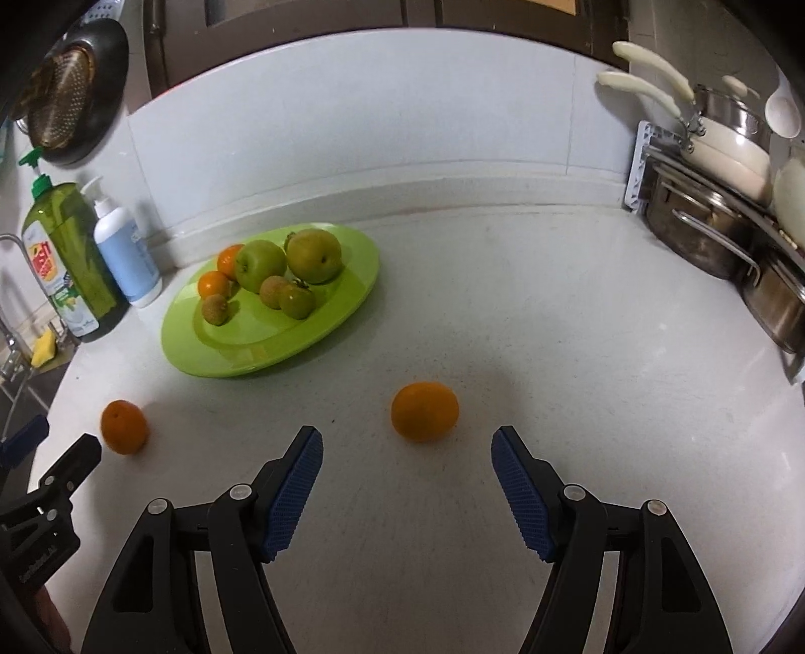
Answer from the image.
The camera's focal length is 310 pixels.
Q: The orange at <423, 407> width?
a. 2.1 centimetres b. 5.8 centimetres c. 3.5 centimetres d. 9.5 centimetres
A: c
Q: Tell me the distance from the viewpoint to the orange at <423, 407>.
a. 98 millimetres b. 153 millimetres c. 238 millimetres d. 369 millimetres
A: b
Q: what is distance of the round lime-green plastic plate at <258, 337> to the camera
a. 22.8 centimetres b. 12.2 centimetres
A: a
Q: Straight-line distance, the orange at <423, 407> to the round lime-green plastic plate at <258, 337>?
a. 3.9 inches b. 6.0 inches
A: b
